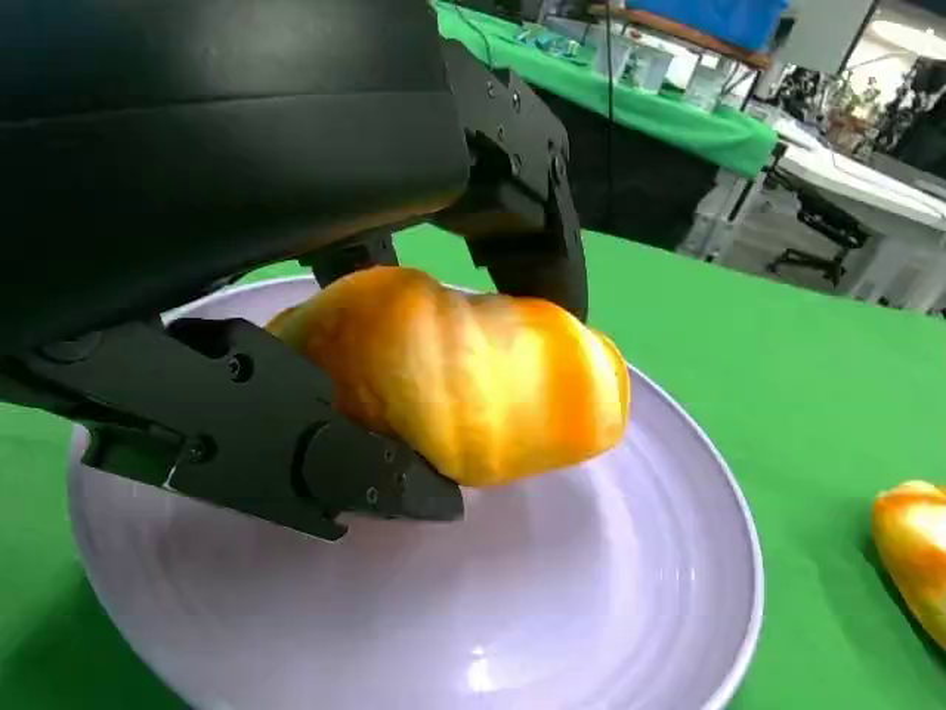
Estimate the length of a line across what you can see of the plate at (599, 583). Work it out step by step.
Physical size ≈ 17.2 cm
Opposite edges: (76, 539), (756, 539)
Size in pixels = 756 − 76 = 680 px
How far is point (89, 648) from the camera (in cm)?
12.3
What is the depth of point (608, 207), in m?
0.908
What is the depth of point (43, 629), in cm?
12.3
